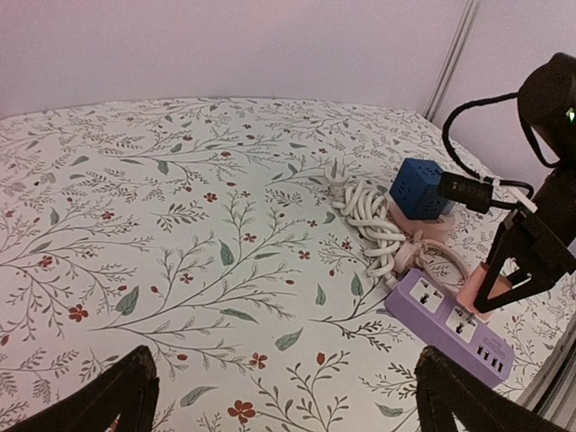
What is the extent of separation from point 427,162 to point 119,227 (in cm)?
39.1

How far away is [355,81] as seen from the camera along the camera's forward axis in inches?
28.64

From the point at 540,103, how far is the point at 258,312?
290mm

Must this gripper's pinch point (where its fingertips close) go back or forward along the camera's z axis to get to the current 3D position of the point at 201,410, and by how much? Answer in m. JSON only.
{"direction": "forward", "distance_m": 0.098}

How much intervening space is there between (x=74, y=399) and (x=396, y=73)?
0.898 m

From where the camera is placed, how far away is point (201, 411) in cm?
19.0

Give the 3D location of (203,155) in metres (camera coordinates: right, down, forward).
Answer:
(-0.120, -0.083, 0.439)

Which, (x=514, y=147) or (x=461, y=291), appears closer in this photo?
(x=461, y=291)

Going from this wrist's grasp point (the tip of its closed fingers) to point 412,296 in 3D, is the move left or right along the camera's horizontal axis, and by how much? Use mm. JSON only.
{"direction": "right", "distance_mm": 126}

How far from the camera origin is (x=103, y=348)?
204 millimetres

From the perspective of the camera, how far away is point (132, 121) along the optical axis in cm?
47.6

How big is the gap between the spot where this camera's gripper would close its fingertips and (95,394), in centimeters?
6.0

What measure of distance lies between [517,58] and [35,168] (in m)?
1.075

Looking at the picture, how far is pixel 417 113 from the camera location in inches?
34.25

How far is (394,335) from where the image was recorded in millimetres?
276

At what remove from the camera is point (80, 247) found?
0.269 m

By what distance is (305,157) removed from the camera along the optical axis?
0.493 meters

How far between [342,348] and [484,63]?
34.53 inches

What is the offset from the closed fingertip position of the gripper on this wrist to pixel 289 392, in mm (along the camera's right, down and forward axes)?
(3, 92, 124)

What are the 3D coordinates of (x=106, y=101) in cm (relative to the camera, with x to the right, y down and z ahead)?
(-35.5, -21.9, 51.4)

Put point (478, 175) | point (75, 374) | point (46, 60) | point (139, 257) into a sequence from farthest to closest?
point (46, 60) > point (139, 257) > point (478, 175) > point (75, 374)

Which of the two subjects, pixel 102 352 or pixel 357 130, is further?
pixel 357 130

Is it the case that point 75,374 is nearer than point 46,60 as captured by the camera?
Yes

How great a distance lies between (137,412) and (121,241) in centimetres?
24.9

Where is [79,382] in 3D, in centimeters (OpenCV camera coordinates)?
(-16.0, 13.3, 17.7)

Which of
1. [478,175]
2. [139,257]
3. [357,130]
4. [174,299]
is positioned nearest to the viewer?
[478,175]

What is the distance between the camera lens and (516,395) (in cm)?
23.1
